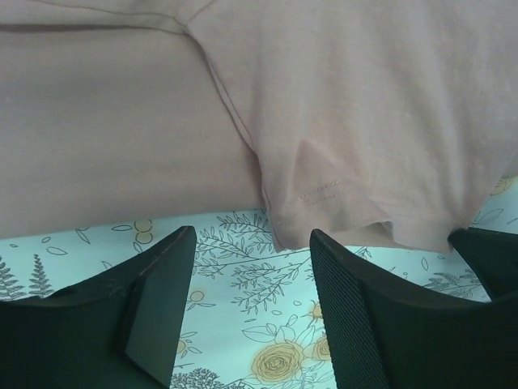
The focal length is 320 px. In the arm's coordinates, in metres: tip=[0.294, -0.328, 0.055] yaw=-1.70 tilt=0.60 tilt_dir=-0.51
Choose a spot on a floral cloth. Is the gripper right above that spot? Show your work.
Floral cloth: pixel (254, 334)
Where the gripper would land: (235, 211)
Offset right in the image: about 0.012 m
Offset up in the image: about -0.096 m
Image right, in the arm's axes = (cos(yaw), sin(yaw)) = (cos(-1.70), sin(-1.70)) = (-0.129, -0.992)
Image up, in the arm's axes = (-sin(yaw), cos(yaw)) = (0.992, -0.129)
Move = offset right * image right + offset up * image up = 0.012 * (-0.129, -0.992) + (-0.096) * (0.992, -0.129) = (-0.097, 0.000) m
New position = tip + move = (0.294, -0.328) + (-0.097, 0.000) = (0.197, -0.328) m
Distance to move = sqrt((-0.097)^2 + 0.000^2) = 0.097 m
Lined up (within 0.02 m)? 0.097 >= 0.02, so no
